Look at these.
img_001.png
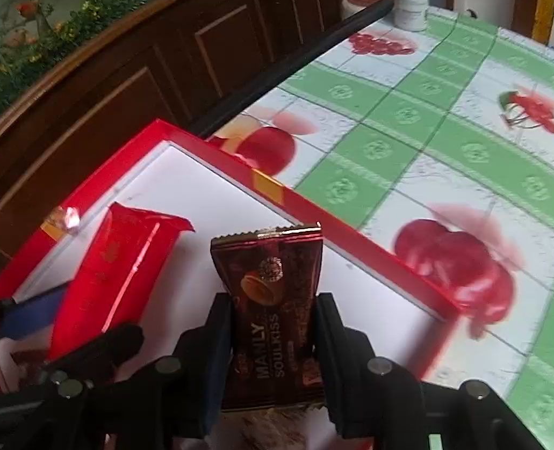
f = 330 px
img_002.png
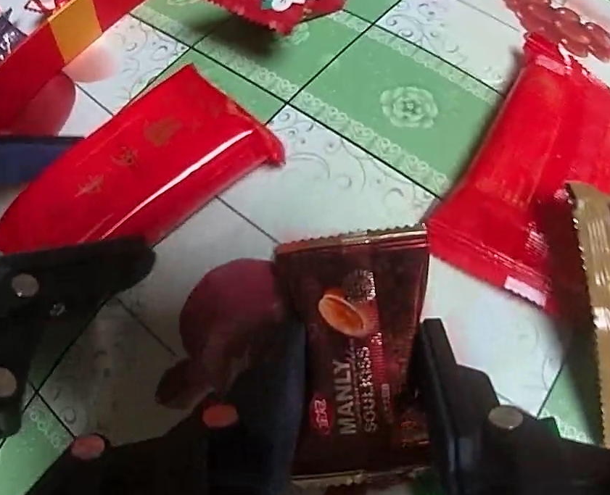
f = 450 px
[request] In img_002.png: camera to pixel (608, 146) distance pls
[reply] Approximately 13.9 cm
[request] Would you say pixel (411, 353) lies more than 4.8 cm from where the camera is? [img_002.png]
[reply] Yes
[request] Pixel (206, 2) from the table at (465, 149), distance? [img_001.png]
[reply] Approximately 94.5 cm
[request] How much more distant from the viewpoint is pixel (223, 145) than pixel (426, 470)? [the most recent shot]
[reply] Approximately 3.2 cm
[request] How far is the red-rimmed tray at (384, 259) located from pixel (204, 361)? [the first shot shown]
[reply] Approximately 11.6 cm
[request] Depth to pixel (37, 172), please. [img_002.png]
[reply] Approximately 14.0 cm
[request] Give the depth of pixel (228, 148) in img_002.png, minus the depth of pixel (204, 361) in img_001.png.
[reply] 5.7 cm
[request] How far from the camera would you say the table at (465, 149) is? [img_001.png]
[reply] Approximately 22.8 cm
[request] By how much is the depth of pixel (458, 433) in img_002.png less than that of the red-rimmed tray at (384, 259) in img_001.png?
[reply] 9.3 cm
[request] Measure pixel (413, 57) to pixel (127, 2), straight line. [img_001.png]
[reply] Approximately 81.7 cm
